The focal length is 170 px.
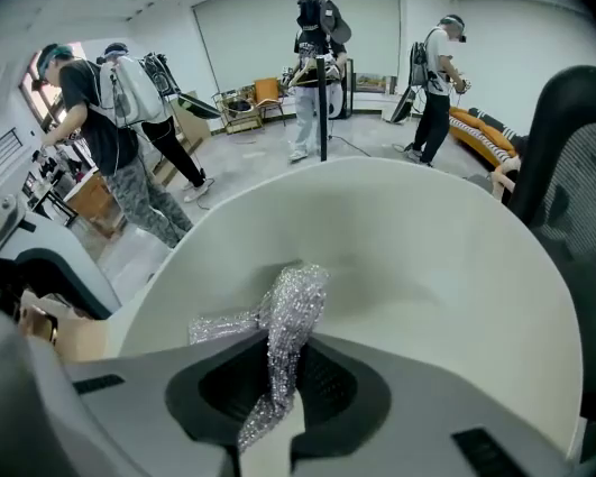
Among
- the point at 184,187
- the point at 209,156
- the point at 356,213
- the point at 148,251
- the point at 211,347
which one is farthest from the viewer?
the point at 209,156

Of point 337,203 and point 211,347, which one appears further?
point 337,203

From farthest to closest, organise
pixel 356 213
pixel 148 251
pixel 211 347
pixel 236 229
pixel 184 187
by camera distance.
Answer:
pixel 184 187 > pixel 148 251 > pixel 356 213 > pixel 236 229 > pixel 211 347

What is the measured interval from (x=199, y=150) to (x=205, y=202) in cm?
167.3

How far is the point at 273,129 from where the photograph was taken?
2596 mm

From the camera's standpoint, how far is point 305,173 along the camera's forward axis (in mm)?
130

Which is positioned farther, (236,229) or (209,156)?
(209,156)

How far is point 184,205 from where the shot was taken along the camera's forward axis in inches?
64.58

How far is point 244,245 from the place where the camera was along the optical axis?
0.126 metres

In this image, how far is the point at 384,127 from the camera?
2355 mm

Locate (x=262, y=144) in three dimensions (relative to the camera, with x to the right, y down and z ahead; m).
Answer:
(-0.507, -1.383, 2.276)

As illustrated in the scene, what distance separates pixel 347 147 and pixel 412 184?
7.244ft

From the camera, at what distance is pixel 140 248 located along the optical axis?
1.436 meters

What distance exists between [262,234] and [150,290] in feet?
0.284

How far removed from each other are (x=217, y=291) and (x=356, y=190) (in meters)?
0.139

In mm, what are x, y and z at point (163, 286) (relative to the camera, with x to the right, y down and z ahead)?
(-82, 29, 83)

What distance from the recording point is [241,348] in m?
0.073

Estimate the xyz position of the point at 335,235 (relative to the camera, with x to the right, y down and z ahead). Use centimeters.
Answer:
(3.3, -0.3, 15.0)

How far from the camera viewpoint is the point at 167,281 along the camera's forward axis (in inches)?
3.39

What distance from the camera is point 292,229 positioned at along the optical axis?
14.0 cm

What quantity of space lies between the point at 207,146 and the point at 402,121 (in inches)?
138.55

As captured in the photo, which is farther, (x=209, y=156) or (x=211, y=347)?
(x=209, y=156)

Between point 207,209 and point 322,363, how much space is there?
5.834 ft
